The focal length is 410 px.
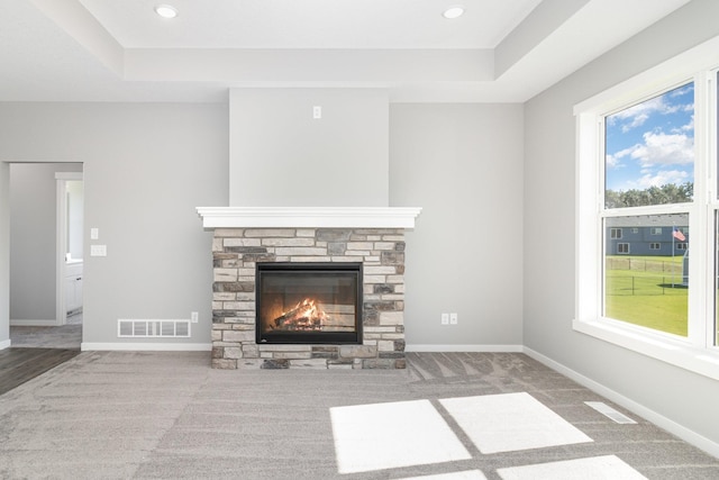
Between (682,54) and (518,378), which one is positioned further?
(518,378)

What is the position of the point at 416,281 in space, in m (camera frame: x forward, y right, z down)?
(4.10, 0.57, 0.42)

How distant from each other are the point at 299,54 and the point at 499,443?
3259 mm

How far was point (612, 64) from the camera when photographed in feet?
9.46

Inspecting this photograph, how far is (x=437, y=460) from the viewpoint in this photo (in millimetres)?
2066

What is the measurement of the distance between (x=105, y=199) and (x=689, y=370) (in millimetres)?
4888

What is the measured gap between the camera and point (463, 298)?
4109 mm

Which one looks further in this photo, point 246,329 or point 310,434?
point 246,329

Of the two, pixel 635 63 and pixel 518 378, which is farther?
pixel 518 378

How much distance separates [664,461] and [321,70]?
138 inches

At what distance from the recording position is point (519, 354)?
13.1 feet

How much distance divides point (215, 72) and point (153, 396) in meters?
2.62

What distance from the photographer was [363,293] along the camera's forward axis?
140 inches

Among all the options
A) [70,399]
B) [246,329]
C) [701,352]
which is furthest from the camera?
[246,329]

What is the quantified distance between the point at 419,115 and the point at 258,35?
168cm

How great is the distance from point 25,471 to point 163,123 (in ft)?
10.3

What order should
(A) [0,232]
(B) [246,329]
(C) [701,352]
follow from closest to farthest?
(C) [701,352] → (B) [246,329] → (A) [0,232]

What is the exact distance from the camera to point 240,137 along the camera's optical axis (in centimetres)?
364

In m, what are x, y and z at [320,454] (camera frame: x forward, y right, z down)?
(2.12, -0.20, 1.11)

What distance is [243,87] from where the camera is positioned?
3.61 meters

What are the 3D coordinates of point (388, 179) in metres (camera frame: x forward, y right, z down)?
(3.73, 0.26, -0.55)

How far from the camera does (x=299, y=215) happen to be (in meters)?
3.50

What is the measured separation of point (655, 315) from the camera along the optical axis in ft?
8.93
